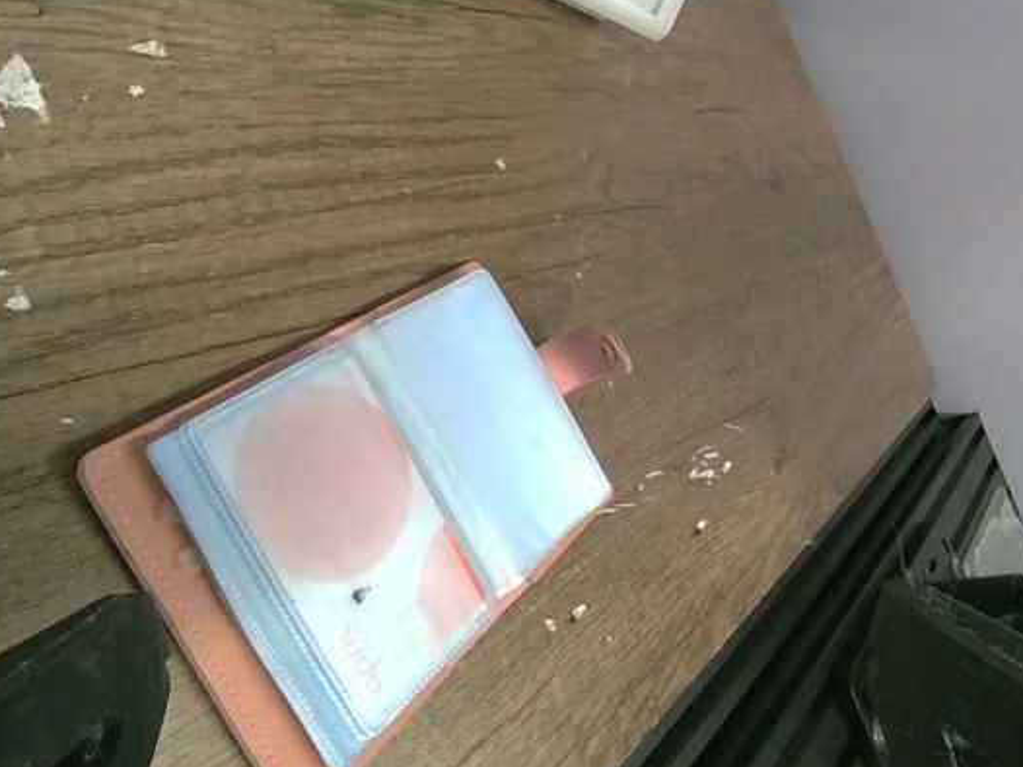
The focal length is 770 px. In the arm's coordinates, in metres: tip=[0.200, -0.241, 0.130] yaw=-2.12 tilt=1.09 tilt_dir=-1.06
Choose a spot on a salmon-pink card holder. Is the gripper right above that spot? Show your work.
Salmon-pink card holder: pixel (335, 516)
Where the gripper would land: (164, 676)
Error right in the image ~ 0.034 m
Error up in the image ~ 0.041 m
Image right, in the arm's axes = (cos(yaw), sin(yaw)) = (cos(-2.12), sin(-2.12)) = (-0.522, -0.853)
Image up, in the arm's axes = (-sin(yaw), cos(yaw)) = (0.853, -0.522)
Move = error right * image right + error up * image up = 0.034 * (-0.522, -0.853) + 0.041 * (0.853, -0.522) = (0.017, -0.050) m
Goal = tip + move = (0.200, -0.241) + (0.017, -0.050) = (0.217, -0.291) m
Length of the move = sqrt(0.017**2 + (-0.050)**2) = 0.053 m
Lined up (within 0.02 m)? 0.053 >= 0.02, so no
